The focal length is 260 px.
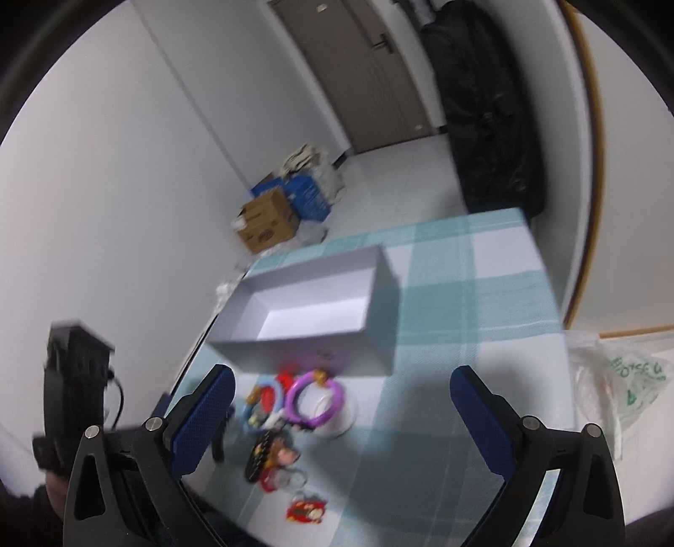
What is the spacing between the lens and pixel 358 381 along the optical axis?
209 millimetres

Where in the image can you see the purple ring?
[295, 395]

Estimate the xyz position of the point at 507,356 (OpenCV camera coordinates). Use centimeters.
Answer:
(12.2, 4.8, 16.1)

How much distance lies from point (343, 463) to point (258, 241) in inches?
47.42

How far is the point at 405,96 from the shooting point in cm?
177.8

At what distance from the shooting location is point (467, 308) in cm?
21.0

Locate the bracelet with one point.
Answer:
(259, 457)

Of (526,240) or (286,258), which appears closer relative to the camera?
(526,240)

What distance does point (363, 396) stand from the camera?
0.20 meters

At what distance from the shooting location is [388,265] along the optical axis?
234 millimetres

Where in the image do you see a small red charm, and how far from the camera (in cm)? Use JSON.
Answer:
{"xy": [305, 511], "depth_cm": 12.6}

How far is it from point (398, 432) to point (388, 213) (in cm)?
123.1

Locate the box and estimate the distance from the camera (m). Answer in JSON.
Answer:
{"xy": [303, 349], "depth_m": 0.195}

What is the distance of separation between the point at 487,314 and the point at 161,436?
22.6 cm

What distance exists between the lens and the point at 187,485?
18.1 cm

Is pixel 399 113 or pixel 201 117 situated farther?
pixel 399 113

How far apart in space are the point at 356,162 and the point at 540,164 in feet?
7.02

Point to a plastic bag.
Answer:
(619, 386)

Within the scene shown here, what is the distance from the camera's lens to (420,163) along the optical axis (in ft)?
5.28

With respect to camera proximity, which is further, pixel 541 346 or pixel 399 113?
pixel 399 113

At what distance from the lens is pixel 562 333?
0.14 m

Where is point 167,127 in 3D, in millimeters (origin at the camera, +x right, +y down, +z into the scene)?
(-861, -801, 849)
